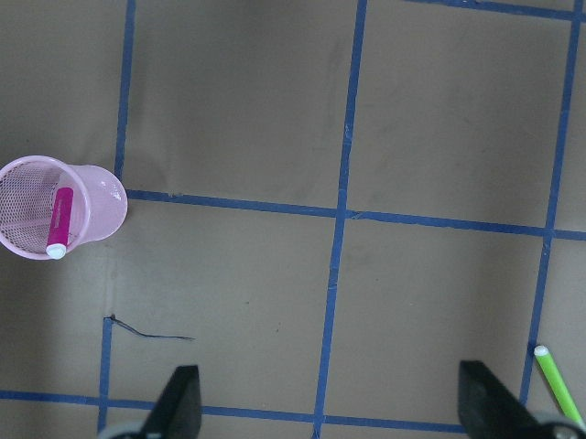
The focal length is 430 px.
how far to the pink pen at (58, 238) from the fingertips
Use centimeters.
29.6 cm
